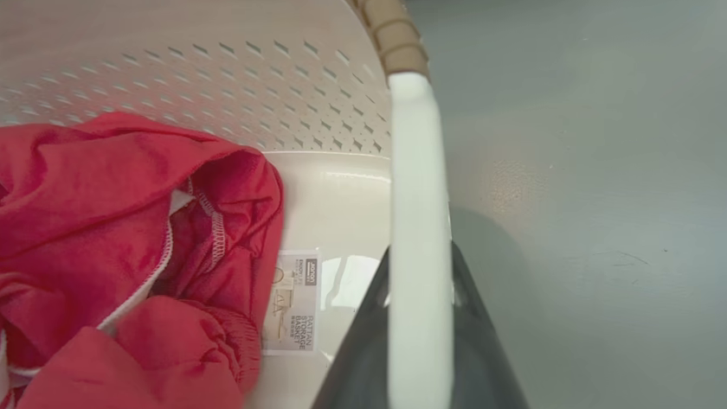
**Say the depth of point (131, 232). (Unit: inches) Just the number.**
7.9

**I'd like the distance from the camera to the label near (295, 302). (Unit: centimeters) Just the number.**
22.4

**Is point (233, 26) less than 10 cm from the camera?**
No.

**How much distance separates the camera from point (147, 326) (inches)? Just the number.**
7.4

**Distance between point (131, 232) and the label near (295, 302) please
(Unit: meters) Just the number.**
0.078

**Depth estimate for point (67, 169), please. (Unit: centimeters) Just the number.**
19.5

